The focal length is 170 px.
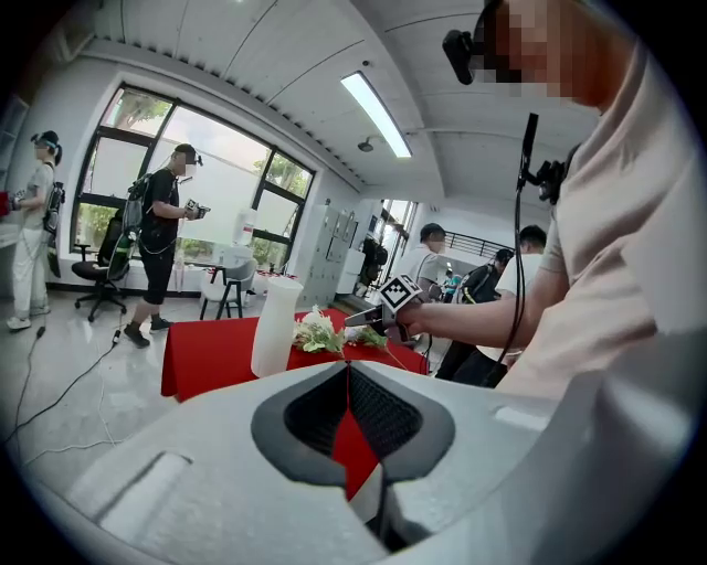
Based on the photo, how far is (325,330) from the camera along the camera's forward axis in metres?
0.557

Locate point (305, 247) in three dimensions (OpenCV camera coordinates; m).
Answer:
(-0.808, -0.596, 2.967)

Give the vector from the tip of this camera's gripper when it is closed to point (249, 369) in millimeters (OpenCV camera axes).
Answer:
(-265, 174, 252)

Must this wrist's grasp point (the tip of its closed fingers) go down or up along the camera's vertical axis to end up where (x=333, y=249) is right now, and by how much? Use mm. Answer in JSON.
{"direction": "up", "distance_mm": 636}

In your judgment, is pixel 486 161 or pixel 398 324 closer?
pixel 398 324

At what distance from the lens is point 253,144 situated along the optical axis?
2035 mm

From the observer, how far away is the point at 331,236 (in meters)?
3.020

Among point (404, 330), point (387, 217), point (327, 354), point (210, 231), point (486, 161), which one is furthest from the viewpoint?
point (387, 217)

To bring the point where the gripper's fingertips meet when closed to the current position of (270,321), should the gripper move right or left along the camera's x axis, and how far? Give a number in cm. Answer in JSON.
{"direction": "left", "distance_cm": 18.0}

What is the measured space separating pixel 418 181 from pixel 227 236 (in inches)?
139.32

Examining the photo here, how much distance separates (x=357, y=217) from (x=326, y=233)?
140.4 cm

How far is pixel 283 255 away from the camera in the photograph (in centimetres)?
327.7

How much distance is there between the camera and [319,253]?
115.84 inches

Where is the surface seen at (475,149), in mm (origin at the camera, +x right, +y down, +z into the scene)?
(1580, -1651, 1489)

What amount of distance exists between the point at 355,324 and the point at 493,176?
2.998 meters

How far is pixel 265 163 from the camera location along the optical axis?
7.403 feet

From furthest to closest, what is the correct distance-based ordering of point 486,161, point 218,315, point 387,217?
point 387,217 → point 486,161 → point 218,315

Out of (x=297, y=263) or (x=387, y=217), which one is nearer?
(x=297, y=263)

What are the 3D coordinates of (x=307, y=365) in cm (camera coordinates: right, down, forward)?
(-12.4, 25.3, 45.6)

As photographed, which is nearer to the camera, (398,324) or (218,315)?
(398,324)

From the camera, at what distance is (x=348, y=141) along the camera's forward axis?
2.236m

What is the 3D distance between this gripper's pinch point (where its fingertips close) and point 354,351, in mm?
555

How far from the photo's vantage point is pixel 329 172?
2.984m

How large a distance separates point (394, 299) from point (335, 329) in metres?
0.482

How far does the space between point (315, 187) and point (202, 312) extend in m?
2.787

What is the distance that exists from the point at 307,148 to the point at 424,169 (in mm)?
1999

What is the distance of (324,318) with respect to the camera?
1.915 feet
